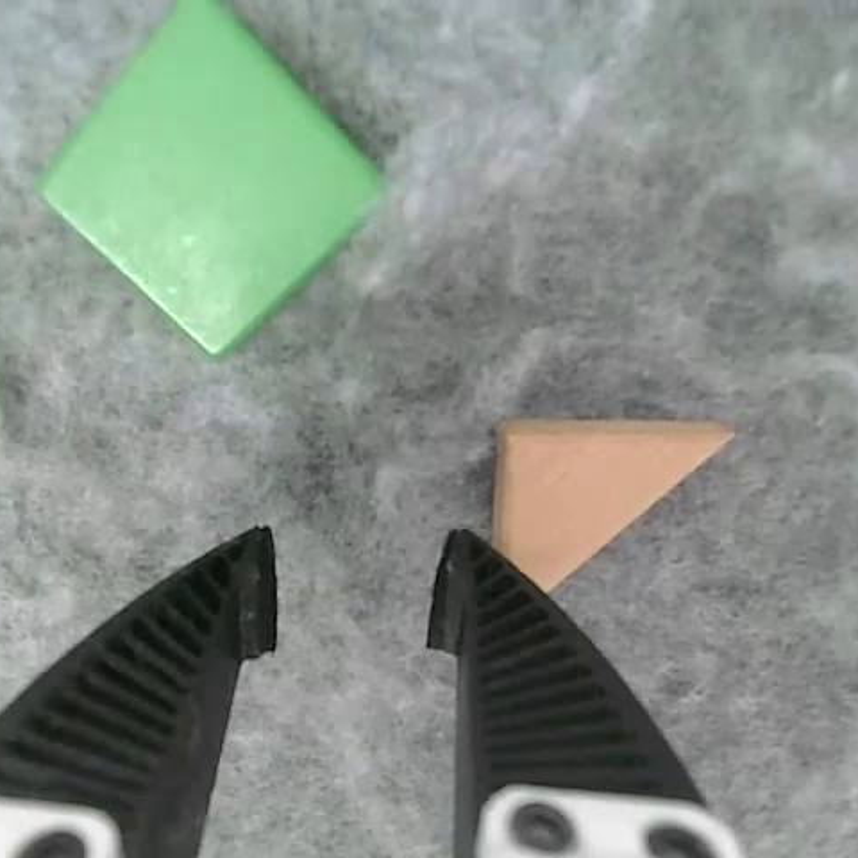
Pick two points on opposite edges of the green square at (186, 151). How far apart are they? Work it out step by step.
True size ≈ 3.6 cm
Endpoints: (113, 83), (313, 270)
Size in the image = √((313 - 113)² + (270 - 83)²) = 274 px
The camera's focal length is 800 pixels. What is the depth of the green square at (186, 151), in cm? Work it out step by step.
Distance from the camera = focal length · true size / size in the image = 800 · 3.6 / 274 = 10.5 cm
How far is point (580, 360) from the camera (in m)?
0.127
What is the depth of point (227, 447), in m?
0.131
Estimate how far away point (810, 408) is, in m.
0.130
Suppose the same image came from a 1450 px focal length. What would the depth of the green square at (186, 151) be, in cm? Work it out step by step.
Distance from the camera = focal length · true size / size in the image = 1450 · 3.6 / 274 = 19.1 cm
